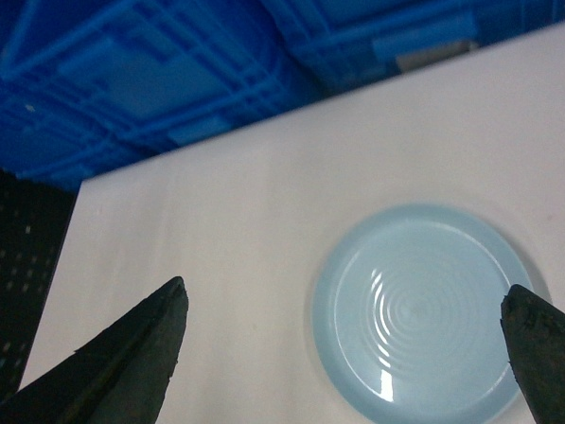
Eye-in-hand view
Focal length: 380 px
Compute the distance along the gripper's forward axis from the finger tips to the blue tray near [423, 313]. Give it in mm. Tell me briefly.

Roughly 155 millimetres.

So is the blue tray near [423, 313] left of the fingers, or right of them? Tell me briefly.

The blue tray near [423, 313]? right.

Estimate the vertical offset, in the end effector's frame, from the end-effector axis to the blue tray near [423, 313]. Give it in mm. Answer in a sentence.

The blue tray near [423, 313] is 167 millimetres down.

